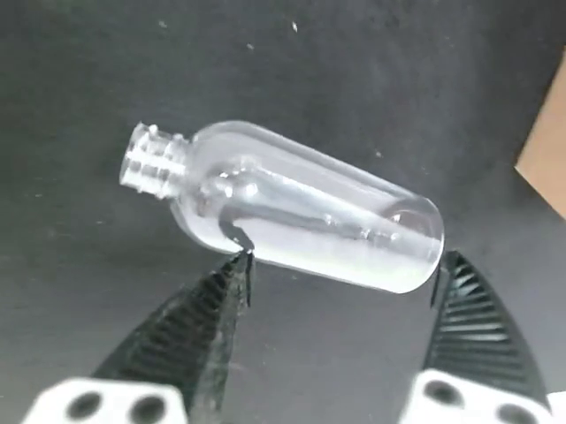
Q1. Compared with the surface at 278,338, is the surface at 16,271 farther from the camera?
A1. no

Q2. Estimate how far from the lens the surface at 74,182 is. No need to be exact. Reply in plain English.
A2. I'd estimate 13 centimetres.

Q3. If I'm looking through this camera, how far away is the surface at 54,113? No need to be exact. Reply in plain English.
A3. Looks like 12 centimetres.

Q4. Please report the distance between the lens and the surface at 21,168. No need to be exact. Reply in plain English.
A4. Close to 13 centimetres.

